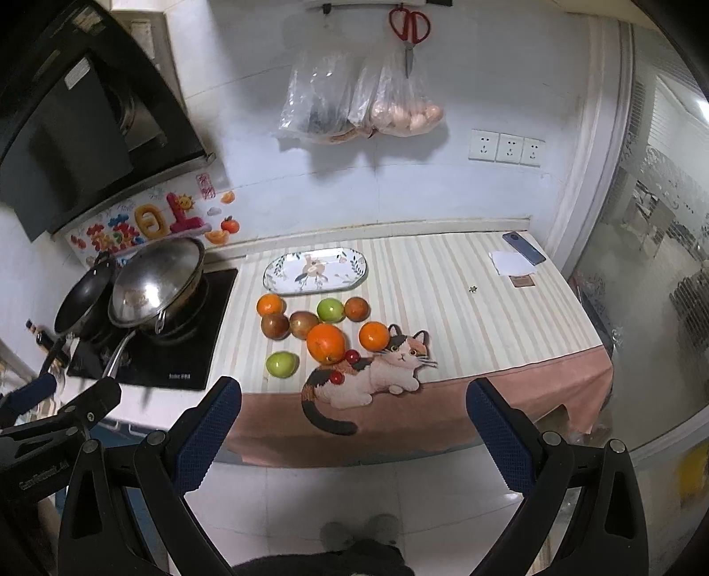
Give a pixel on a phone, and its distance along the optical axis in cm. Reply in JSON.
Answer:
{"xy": [525, 247], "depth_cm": 74.3}

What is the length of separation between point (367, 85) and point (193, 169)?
0.432m

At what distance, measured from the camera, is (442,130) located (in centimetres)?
57.7

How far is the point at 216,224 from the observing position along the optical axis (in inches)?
28.83

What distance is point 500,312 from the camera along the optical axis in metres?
0.597

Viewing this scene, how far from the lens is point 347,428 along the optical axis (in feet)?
1.497

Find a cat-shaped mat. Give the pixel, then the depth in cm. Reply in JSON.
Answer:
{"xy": [376, 377], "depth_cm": 52.2}

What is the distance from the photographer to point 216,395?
0.092 meters

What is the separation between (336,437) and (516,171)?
33.63 inches

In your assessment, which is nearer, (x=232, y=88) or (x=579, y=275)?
(x=232, y=88)

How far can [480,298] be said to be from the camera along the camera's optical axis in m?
0.628

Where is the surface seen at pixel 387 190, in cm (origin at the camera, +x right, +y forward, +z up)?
(9.4, 71.2, 30.6)

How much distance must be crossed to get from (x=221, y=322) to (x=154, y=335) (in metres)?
0.190

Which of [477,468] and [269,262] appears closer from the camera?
[269,262]

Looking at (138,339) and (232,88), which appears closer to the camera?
(232,88)

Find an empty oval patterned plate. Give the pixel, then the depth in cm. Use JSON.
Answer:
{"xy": [315, 270], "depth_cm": 73.2}

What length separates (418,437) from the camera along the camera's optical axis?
0.477 metres

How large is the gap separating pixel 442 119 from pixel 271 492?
5.009 ft

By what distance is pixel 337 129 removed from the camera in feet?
1.602

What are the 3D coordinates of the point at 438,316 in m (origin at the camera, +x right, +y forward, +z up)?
(0.193, 0.607, -0.035)
